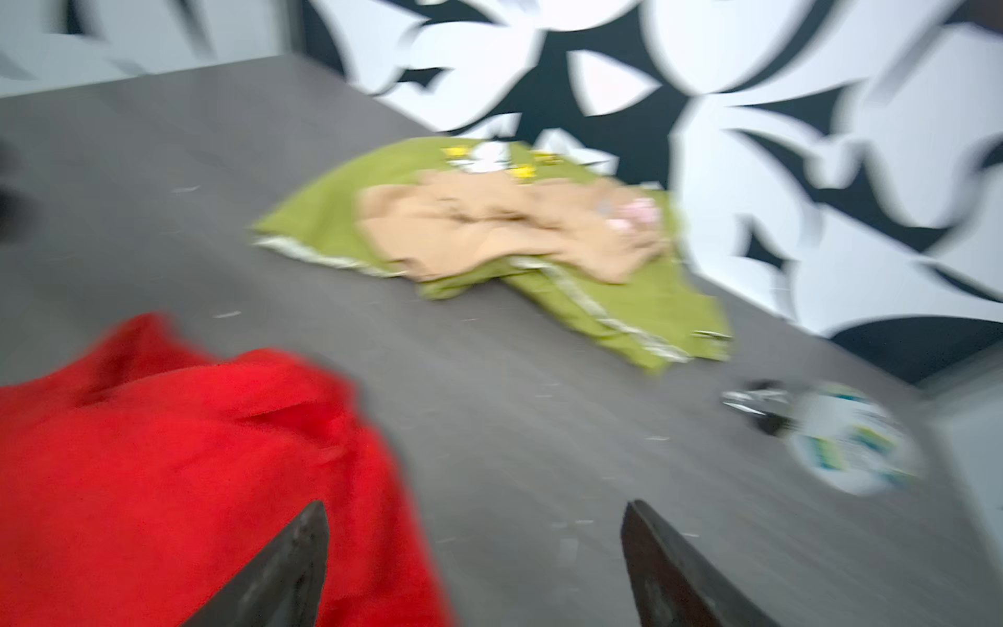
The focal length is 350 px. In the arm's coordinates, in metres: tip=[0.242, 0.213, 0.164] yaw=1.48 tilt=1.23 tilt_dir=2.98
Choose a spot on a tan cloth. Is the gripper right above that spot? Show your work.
Tan cloth: at (457, 220)
Going straight down, the gripper lands at: (424, 599)
Error right in the image ≈ 0.000 m
Error up in the image ≈ 0.281 m
Image right, in the arm's axes = (cos(yaw), sin(yaw)) = (cos(1.48), sin(1.48)) = (0.091, 0.996)
Image up, in the arm's axes = (-sin(yaw), cos(yaw)) = (-0.996, 0.091)
Move = error right × image right + error up × image up = 0.000 × (0.091, 0.996) + 0.281 × (-0.996, 0.091) = (-0.280, 0.026) m
Goal = tip + move = (0.242, 0.213) + (-0.280, 0.026) = (-0.038, 0.239) m
Length of the move = √((-0.280)² + 0.026²) = 0.281 m
Lined up (within 0.02 m)? 0.281 ≥ 0.02, so no
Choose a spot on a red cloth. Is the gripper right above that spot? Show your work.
Red cloth: at (165, 453)
Going straight down, the gripper lands at: (424, 599)
Error right in the image ≈ -0.130 m
Error up in the image ≈ 0.042 m
Image right, in the arm's axes = (cos(yaw), sin(yaw)) = (cos(1.48), sin(1.48)) = (0.091, 0.996)
Image up, in the arm's axes = (-sin(yaw), cos(yaw)) = (-0.996, 0.091)
Move = error right × image right + error up × image up = -0.130 × (0.091, 0.996) + 0.042 × (-0.996, 0.091) = (-0.054, -0.126) m
Goal = tip + move = (0.242, 0.213) + (-0.054, -0.126) = (0.188, 0.087) m
Length of the move = √((-0.054)² + (-0.126)²) = 0.137 m
Lined up (within 0.02 m)? 0.137 ≥ 0.02, so no
